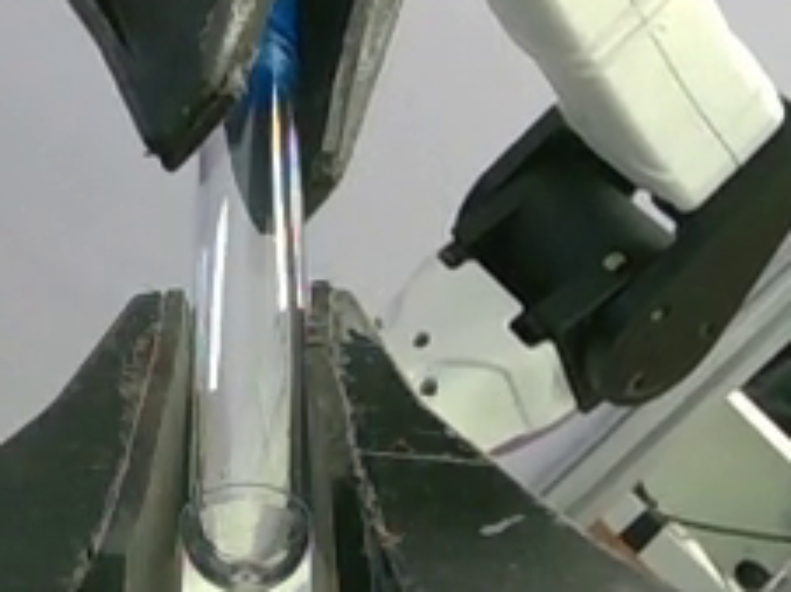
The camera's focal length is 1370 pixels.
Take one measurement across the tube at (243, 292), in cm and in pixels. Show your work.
Physical size ~ 1.1 cm
Endpoints: (194, 292), (302, 292)
Apparent size = 302 - 194 = 108 px
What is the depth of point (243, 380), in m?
0.13
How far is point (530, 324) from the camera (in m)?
0.51
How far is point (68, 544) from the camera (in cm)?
8.3
